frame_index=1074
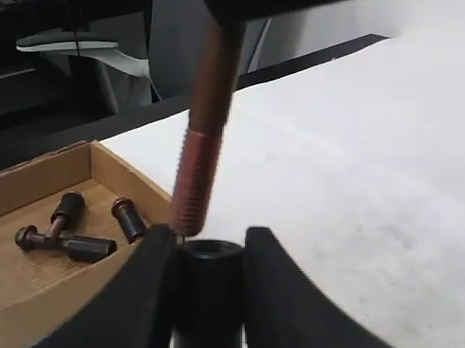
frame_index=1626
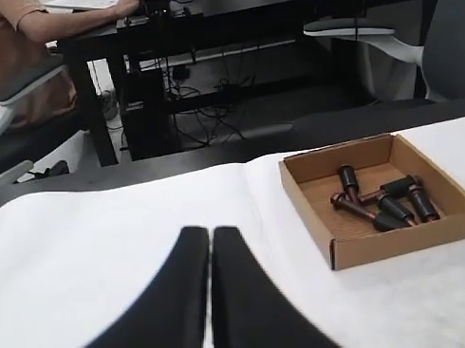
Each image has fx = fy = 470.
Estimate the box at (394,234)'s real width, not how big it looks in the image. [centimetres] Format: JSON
{"value_cm": 16.1}

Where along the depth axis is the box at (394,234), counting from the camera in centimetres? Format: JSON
{"value_cm": 45.3}

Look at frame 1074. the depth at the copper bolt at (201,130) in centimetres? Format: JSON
{"value_cm": 10.4}

